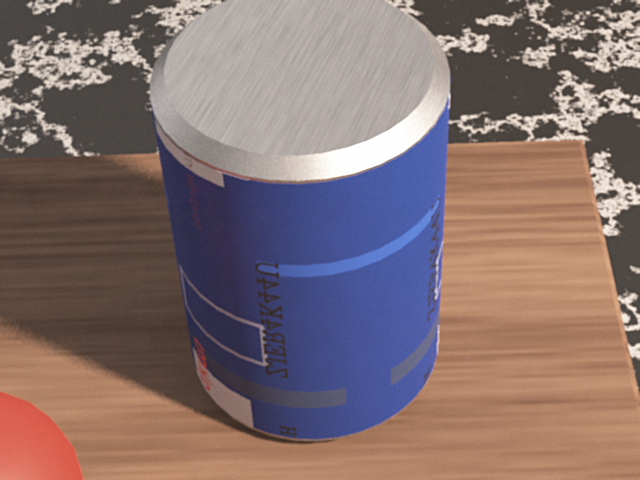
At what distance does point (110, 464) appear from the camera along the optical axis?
37.4cm

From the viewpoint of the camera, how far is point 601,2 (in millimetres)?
1542

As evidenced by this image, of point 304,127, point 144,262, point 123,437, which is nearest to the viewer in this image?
point 304,127

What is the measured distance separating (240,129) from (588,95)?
1172 millimetres

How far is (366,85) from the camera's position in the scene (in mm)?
315

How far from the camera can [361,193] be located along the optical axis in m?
0.306

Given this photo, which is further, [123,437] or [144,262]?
[144,262]

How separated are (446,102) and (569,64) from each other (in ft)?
3.891

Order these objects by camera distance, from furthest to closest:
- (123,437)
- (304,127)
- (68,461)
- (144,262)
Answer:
(144,262)
(123,437)
(68,461)
(304,127)

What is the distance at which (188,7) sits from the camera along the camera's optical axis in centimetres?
156.4

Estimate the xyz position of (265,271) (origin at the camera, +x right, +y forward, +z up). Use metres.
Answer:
(-0.013, 0.323, -0.008)

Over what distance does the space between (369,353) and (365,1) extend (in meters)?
0.092

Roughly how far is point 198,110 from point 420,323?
91 mm

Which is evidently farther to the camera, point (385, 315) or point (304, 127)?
point (385, 315)

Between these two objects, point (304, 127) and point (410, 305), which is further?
point (410, 305)

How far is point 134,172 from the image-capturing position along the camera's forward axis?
18.02 inches

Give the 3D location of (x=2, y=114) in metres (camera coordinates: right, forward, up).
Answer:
(-0.347, 1.441, 0.137)

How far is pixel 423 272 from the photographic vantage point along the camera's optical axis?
1.131 feet

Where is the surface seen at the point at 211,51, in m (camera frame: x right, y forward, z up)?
(-0.027, 0.326, 0.047)

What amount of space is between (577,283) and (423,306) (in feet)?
0.263

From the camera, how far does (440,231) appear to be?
348mm

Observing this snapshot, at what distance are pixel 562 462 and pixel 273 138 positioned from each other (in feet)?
0.440

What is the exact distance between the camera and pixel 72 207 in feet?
1.466
